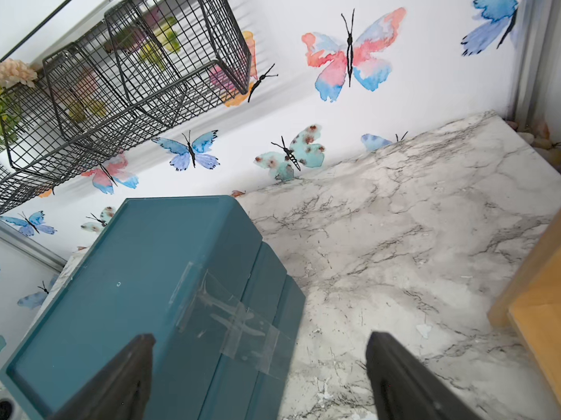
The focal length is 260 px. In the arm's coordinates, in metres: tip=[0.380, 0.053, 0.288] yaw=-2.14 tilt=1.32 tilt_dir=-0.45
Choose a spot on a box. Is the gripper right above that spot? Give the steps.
Box: at (129, 286)
Going straight down, the gripper lands: below the image
Offset right in the image ≈ -0.151 m
Offset up in the image ≈ 0.091 m
Image right, in the arm's axes = (cos(yaw), sin(yaw)) = (cos(-2.14), sin(-2.14)) = (-0.539, -0.842)
Image up, in the arm's axes = (-sin(yaw), cos(yaw)) = (0.842, -0.539)
Move = offset right × image right + offset up × image up = -0.151 × (-0.539, -0.842) + 0.091 × (0.842, -0.539) = (0.158, 0.078) m
Target = tip + move = (0.380, 0.053) + (0.158, 0.078) = (0.538, 0.131) m
Length of the move = √(0.158² + 0.078²) = 0.176 m
Lined up (within 0.02 m)? 0.176 ≥ 0.02, so no
